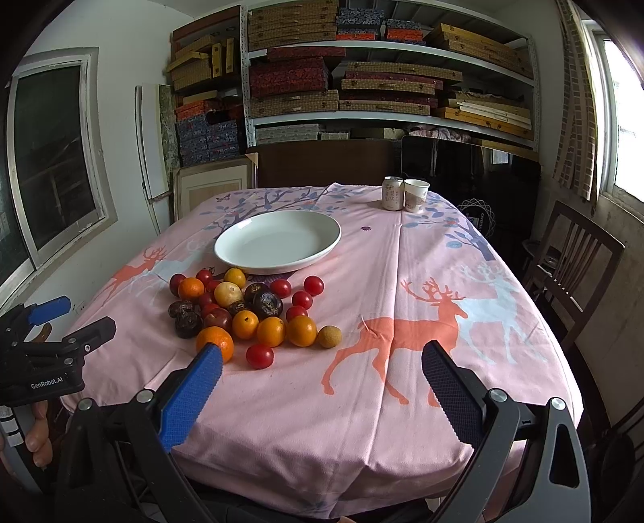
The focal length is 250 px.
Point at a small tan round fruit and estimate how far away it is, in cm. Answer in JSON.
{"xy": [329, 336], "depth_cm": 28.4}
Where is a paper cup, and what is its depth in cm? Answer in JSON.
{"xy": [417, 189], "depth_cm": 61.4}
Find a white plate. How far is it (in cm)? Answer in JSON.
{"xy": [276, 242], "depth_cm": 52.5}
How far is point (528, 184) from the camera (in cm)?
107.8
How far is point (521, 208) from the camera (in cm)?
116.2
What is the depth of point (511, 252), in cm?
130.7
